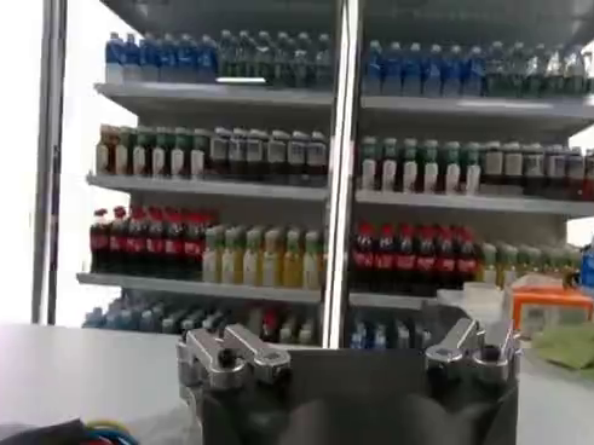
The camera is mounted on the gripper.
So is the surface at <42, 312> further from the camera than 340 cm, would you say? Nope.
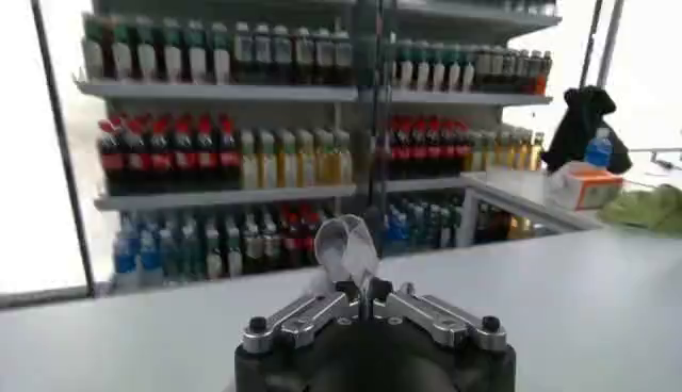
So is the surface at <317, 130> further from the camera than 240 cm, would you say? Nope.
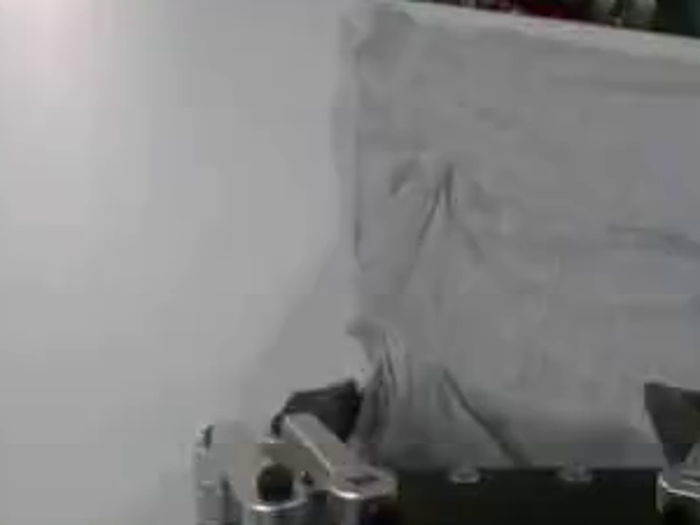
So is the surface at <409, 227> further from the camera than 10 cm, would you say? Yep.
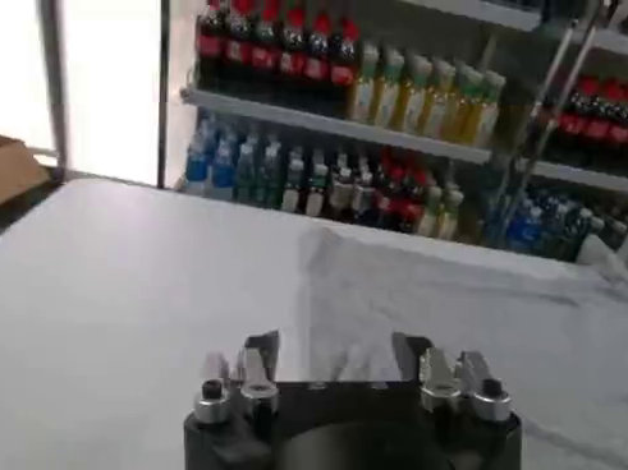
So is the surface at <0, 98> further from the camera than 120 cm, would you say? Yep.
